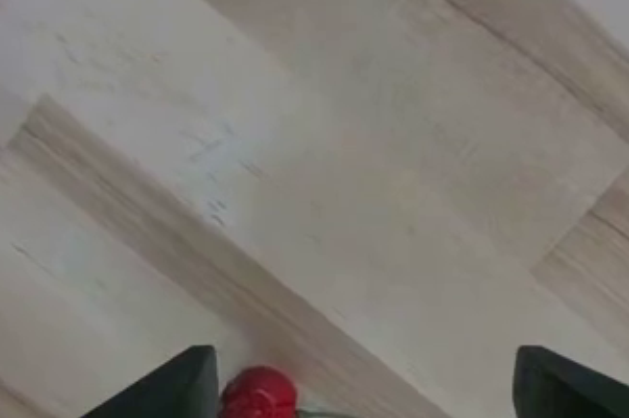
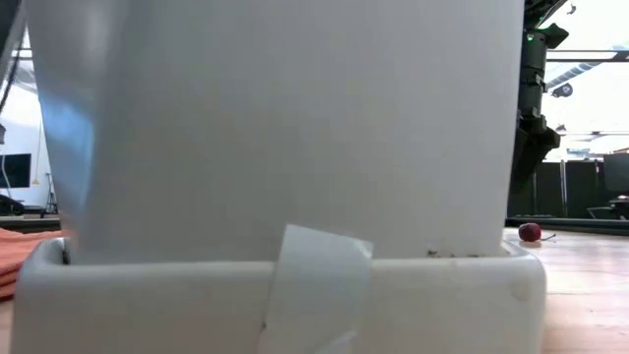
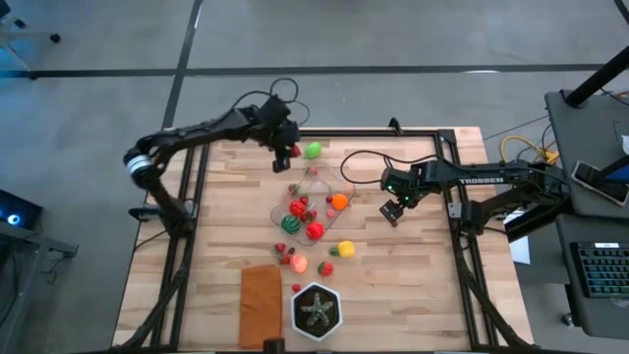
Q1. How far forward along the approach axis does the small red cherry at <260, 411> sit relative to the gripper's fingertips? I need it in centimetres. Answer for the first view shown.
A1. 4.1 cm

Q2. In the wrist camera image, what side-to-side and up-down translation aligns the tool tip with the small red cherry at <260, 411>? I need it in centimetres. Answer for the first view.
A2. Left by 2.7 cm; down by 3.5 cm

